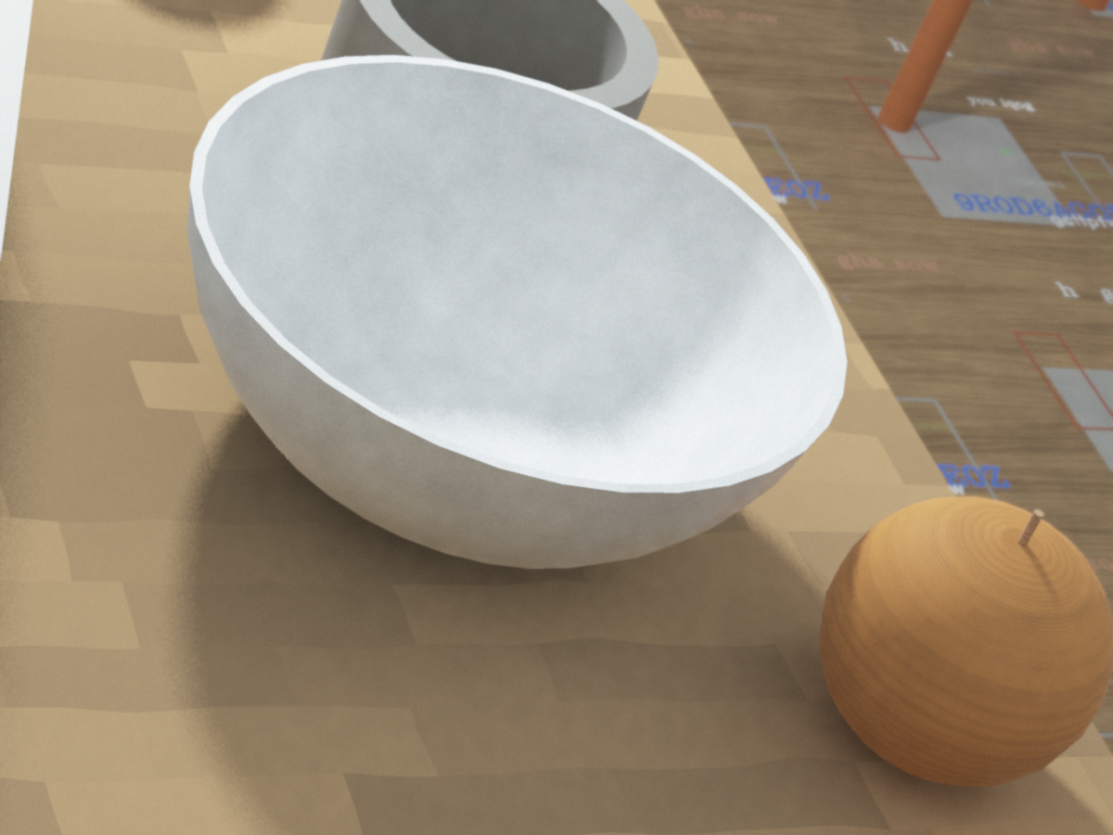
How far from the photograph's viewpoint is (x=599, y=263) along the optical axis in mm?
864

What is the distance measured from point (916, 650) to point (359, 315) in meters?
0.193

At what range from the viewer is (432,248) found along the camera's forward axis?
0.860 m

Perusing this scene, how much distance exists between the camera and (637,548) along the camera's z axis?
75.5 centimetres

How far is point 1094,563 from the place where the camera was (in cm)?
205.6

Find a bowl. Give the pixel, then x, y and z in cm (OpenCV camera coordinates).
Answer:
[503,311], at (-1.5, -3.0, 86.2)

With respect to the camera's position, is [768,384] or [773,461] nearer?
[773,461]

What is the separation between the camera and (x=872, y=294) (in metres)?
2.223

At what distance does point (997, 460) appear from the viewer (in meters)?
2.112

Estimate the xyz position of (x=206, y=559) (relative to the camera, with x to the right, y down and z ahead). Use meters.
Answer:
(-0.086, 0.035, 0.758)

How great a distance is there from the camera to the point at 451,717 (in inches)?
29.30

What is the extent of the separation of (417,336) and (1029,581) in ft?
0.638

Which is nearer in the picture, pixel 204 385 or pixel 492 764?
pixel 492 764

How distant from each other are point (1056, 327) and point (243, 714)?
5.318 ft

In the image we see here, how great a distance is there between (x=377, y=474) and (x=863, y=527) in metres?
0.183

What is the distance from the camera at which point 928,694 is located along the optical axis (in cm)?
74.6

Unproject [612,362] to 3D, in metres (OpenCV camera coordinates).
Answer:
(0.016, -0.015, 0.856)

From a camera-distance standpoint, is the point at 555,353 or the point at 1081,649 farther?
the point at 555,353
